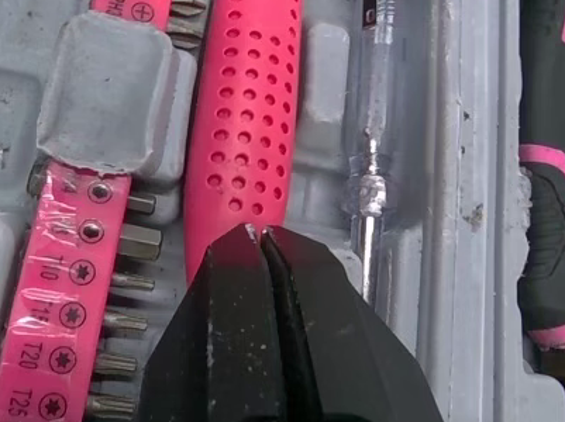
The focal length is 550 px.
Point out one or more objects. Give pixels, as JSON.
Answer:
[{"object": "clear tester screwdriver", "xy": [376, 125]}]

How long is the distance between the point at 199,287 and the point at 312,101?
0.063 meters

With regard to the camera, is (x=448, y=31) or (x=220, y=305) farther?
(x=448, y=31)

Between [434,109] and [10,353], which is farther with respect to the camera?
[434,109]

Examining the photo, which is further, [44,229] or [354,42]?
[354,42]

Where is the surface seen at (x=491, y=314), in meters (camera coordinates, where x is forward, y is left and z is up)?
(0.119, -0.042, -0.021)

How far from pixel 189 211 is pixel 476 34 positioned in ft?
0.256

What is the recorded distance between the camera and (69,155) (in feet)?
0.327

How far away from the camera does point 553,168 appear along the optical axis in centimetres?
13.0

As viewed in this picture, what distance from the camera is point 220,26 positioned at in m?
0.115

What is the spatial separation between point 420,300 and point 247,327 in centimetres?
6.1

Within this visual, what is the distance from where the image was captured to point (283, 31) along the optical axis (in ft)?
0.388

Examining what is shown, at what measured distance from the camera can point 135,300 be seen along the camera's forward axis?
0.107 meters

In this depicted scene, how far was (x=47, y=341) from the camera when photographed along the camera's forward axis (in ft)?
0.305

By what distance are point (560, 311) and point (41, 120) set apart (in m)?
0.112

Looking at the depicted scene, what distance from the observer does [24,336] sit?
92 millimetres

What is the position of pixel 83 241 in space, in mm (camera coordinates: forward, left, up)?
(99, 37, -6)

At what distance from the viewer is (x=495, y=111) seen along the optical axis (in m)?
0.129
